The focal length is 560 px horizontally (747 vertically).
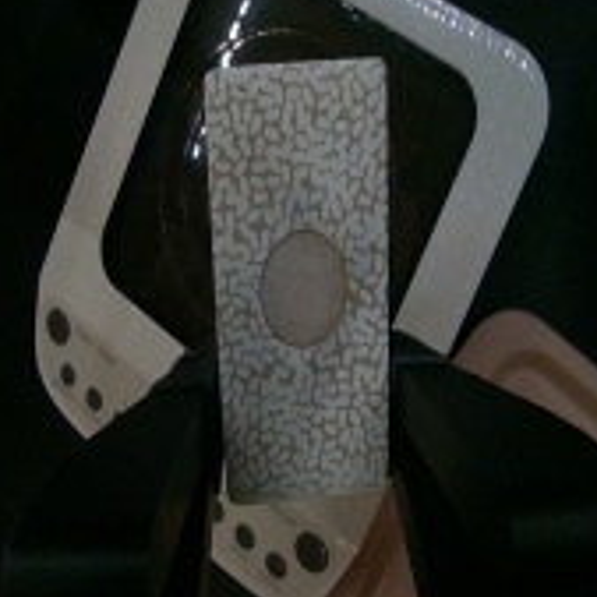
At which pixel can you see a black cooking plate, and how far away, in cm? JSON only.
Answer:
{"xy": [143, 58], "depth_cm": 22.9}

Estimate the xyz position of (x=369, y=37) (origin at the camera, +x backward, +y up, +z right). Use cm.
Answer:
(-21.2, 7.5, 2.7)

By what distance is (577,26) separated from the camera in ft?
0.741

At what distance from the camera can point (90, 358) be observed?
0.778 feet

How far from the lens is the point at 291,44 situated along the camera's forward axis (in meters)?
0.220

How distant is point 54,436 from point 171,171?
5.00 inches

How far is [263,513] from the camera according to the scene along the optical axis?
224 mm

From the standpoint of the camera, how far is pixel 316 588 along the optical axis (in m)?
0.221

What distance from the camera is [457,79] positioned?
20.5 centimetres

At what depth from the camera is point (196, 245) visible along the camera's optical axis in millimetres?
229

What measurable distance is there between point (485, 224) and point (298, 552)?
4.66 inches

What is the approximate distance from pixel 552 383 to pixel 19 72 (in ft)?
0.916

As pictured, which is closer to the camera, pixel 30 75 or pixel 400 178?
pixel 400 178

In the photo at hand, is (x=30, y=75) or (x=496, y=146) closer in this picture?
(x=496, y=146)

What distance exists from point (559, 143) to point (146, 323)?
0.584 ft

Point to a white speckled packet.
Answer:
[298,280]

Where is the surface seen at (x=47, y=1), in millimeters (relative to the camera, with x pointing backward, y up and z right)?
(-279, 116, -130)

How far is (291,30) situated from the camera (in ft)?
0.720

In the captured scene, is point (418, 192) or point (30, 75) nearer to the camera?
point (418, 192)
